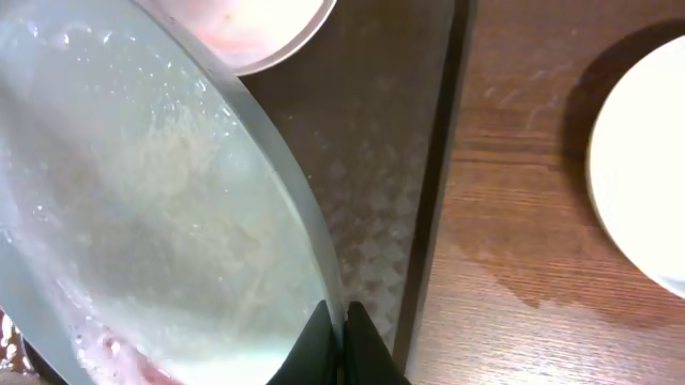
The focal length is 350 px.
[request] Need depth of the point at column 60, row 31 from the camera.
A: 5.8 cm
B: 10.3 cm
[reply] B: 10.3 cm
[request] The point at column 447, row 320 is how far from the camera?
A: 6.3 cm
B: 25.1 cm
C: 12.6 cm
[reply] B: 25.1 cm
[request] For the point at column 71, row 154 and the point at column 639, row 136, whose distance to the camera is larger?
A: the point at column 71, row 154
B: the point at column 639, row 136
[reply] B: the point at column 639, row 136
